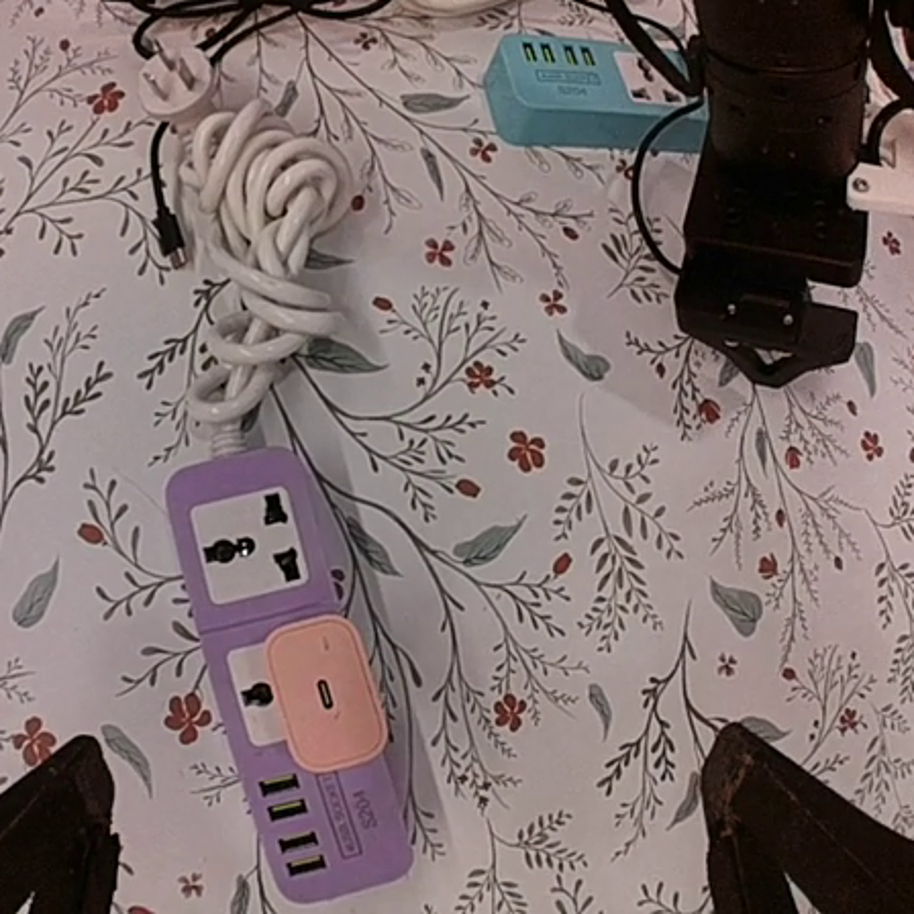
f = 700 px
Suppose the purple power strip at (335, 841) is pushed on its right side, camera view. Does it slide toward the teal charger at (555, 88)? -> No.
An arm moving in from the image's left side grabs the first object it reaches horizontally. Which is it, the teal charger at (555, 88) or the purple power strip at (335, 841)? -> The purple power strip.
